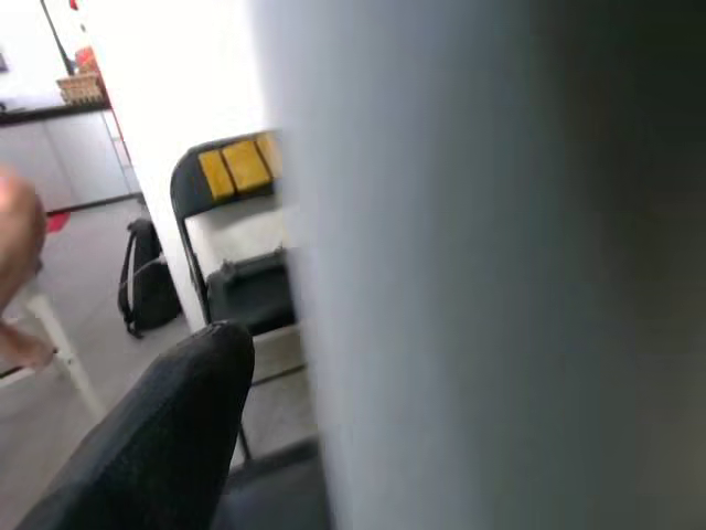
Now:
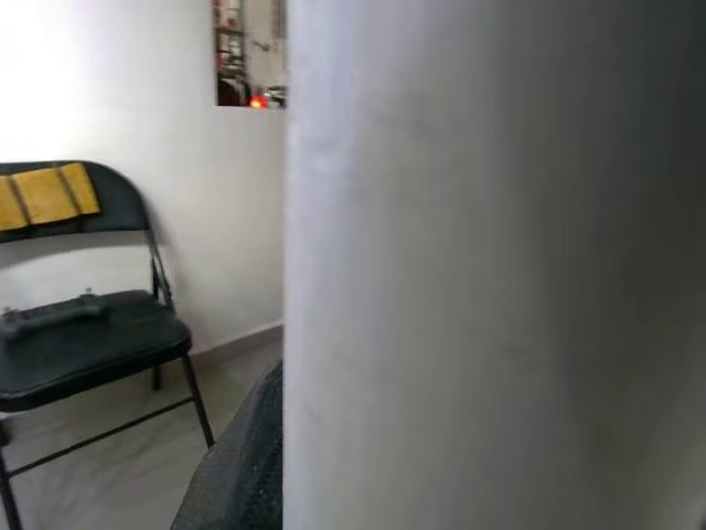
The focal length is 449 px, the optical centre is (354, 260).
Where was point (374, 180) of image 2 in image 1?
out of view
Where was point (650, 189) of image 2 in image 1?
out of view
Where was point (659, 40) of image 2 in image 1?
out of view
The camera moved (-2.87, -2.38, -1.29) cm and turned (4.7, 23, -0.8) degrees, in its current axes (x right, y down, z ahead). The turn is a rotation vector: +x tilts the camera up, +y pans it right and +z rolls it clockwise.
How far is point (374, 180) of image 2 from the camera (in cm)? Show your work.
Match in image 1: out of view, so can't triangulate
Estimated depth: about 4.6 cm
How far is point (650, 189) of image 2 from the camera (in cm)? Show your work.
Match in image 1: out of view, so can't triangulate
Estimated depth: about 4.5 cm
